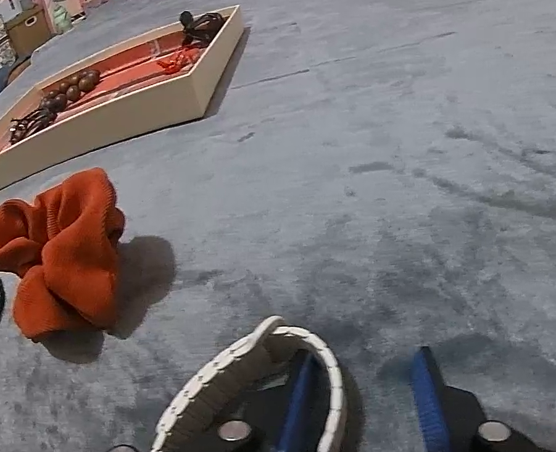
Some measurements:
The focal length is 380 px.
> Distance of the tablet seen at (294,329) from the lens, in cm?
There isn't a tablet in this view.
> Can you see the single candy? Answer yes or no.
no
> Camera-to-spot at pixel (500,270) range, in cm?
12.5 cm or so.
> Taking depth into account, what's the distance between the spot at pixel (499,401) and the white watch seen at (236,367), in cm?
Just about 8.5 cm.
